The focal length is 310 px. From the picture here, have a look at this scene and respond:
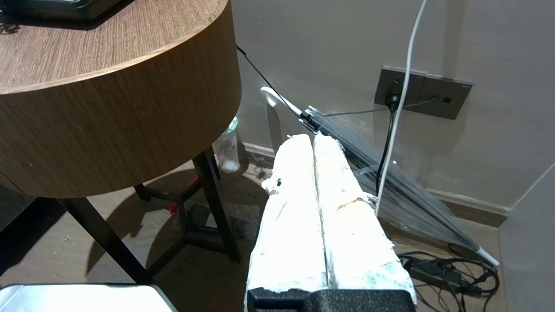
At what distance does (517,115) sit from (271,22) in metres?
0.512

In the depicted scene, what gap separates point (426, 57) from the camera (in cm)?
55.8

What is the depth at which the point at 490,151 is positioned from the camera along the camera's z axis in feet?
2.120

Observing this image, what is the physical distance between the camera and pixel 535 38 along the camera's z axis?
471mm

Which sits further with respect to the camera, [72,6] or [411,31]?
[411,31]

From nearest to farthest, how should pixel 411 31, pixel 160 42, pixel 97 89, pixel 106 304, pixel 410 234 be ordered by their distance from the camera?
1. pixel 97 89
2. pixel 160 42
3. pixel 106 304
4. pixel 411 31
5. pixel 410 234

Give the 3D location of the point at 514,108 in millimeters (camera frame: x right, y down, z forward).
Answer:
(446, -90, 560)

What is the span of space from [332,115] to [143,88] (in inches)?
19.75

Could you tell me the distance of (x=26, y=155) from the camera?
0.310 metres

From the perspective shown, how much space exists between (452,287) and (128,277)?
2.559ft

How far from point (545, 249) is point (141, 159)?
0.738 meters

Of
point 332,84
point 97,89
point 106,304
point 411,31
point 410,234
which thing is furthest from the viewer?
point 410,234

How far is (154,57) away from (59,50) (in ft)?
0.374

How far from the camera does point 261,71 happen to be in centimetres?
72.3

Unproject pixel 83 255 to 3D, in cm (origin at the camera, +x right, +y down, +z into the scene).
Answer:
(-51.0, 26.3, 79.8)

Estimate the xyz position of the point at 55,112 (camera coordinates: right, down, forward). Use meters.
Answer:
(-0.202, -0.040, 0.280)

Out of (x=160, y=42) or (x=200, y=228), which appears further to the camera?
(x=200, y=228)

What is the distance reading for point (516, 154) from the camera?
62.9cm

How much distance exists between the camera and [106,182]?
362 millimetres

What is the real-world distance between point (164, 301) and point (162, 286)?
0.973 ft

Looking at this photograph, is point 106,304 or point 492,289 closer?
point 106,304

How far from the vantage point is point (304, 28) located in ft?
1.992

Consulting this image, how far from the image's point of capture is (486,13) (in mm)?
474
